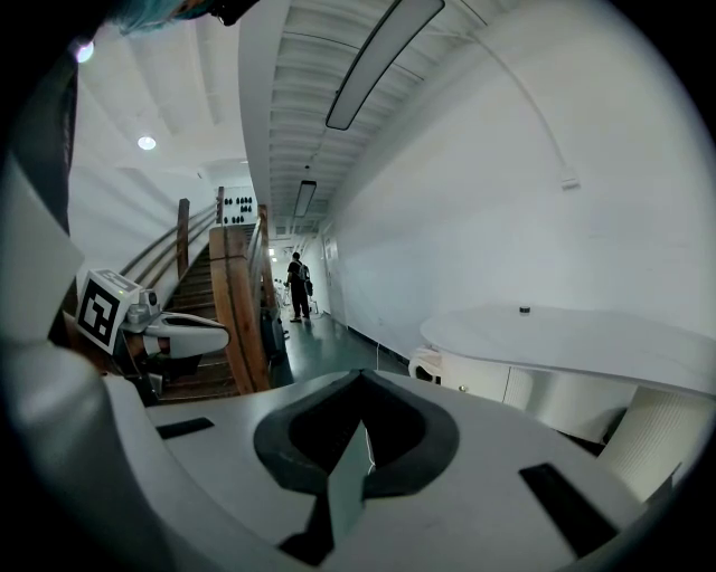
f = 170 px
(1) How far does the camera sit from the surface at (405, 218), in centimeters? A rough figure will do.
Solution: The surface at (405, 218) sits about 142 centimeters away.
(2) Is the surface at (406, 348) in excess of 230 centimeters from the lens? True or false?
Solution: false
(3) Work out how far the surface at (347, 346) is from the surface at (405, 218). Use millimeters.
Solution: The distance is about 1880 millimeters.
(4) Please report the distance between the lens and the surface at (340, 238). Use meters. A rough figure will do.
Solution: It's 2.95 meters away.
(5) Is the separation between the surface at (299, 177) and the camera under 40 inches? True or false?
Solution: false
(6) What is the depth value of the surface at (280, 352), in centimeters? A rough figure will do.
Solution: Its depth is about 202 centimeters.
